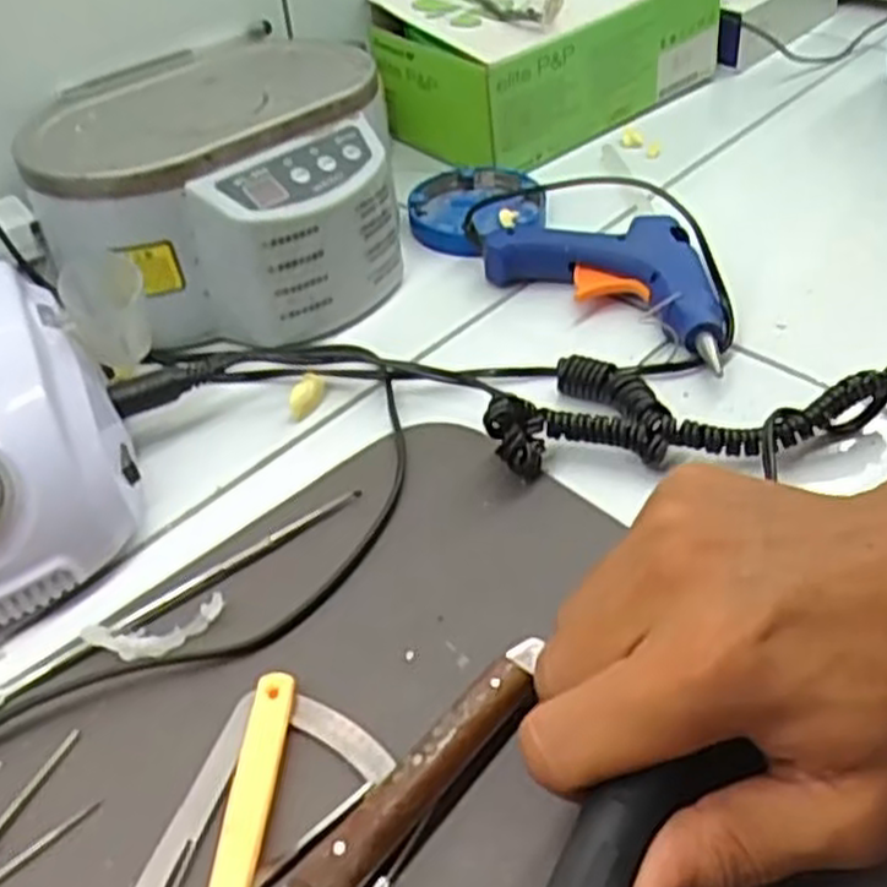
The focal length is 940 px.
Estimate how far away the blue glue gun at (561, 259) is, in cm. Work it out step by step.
Endpoints: (479, 233), (728, 332)
True size ≈ 13.4 cm
Size in the image = √((728 − 479)² + (332 − 233)²) = 268 px
Distance from the camera = focal length × true size ÷ size in the image = 940 × 13.4 ÷ 268 = 47.0 cm
